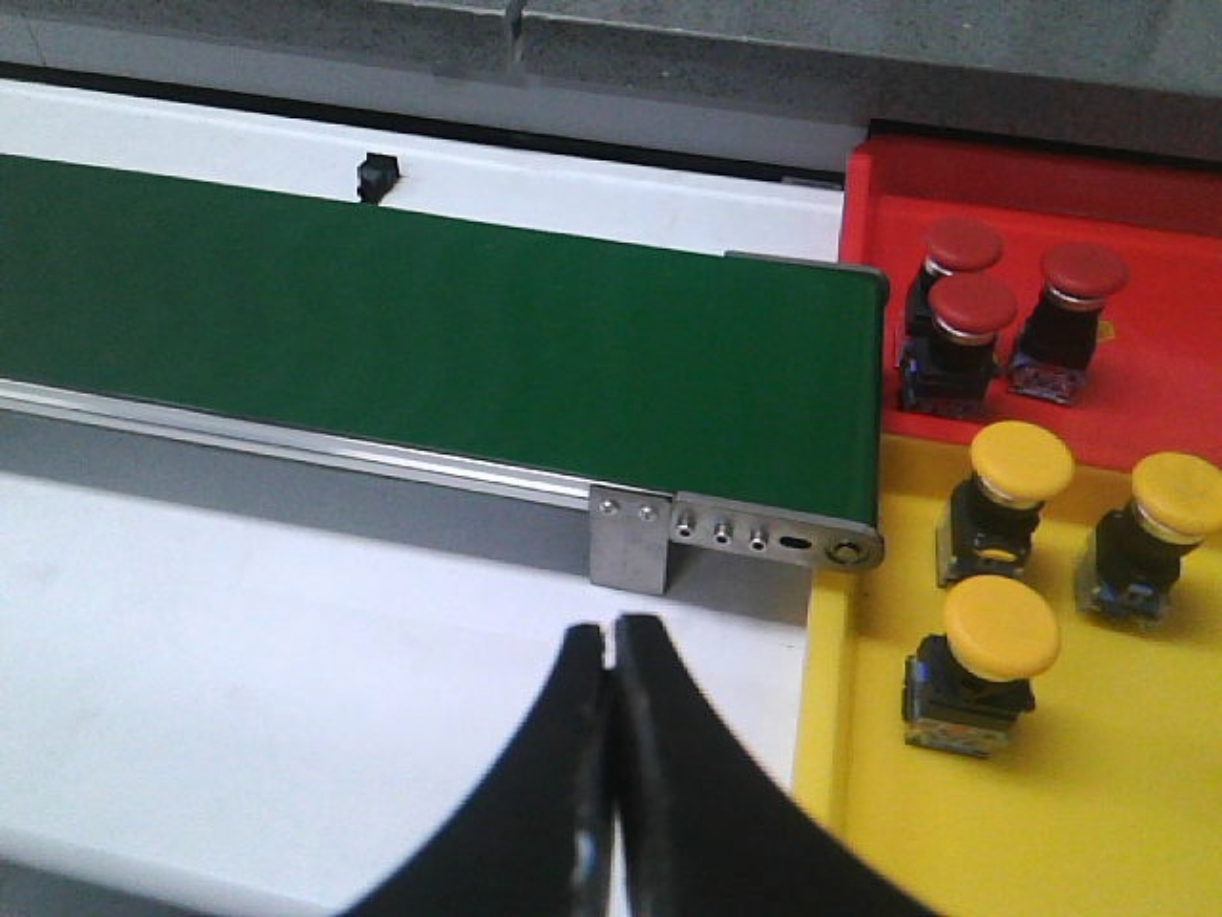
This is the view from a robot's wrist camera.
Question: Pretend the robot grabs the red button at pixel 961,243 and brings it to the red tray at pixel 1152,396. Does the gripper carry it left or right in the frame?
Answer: Right

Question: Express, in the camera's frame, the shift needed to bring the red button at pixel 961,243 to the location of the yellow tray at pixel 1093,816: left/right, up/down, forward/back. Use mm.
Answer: 9 millimeters to the right, then 231 millimeters down, then 102 millimeters back

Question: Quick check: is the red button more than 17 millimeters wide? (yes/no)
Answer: Yes

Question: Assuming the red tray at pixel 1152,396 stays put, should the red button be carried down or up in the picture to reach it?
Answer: Down

